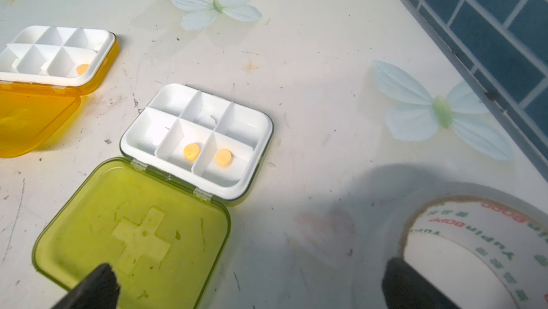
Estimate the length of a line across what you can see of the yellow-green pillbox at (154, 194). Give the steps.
Actual span ~ 9.7 cm
Edges: (105, 161), (225, 242)
Span in the image = sqrt((225 - 105)**2 + (242 - 161)**2) = 145 px
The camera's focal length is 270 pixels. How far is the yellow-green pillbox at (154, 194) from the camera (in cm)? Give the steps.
Distance = focal length * actual span / span in the image = 270 * 9.7 / 145 = 18.1 cm
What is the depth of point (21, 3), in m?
0.334
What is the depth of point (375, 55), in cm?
26.5
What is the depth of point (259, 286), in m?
0.148
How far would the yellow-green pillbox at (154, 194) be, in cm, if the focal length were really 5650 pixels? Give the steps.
Distance = focal length * actual span / span in the image = 5650 * 9.7 / 145 = 378.0 cm
